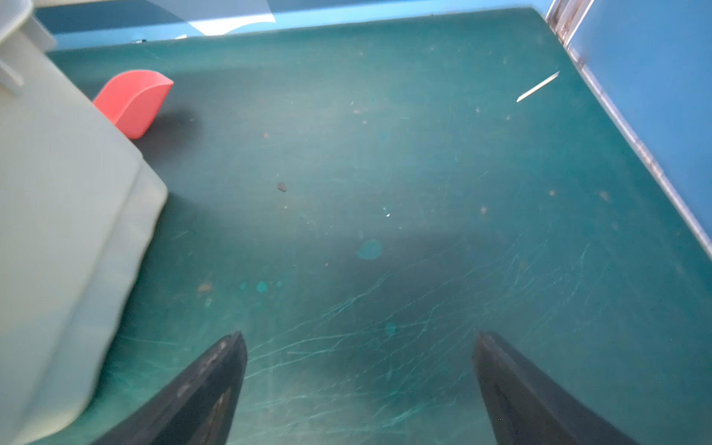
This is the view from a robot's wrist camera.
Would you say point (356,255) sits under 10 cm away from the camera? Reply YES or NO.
NO
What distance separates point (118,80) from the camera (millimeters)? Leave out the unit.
269
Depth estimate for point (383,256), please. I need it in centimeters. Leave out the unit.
19.6
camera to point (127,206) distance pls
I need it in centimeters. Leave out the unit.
17.3
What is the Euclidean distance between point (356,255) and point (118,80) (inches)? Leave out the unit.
12.4
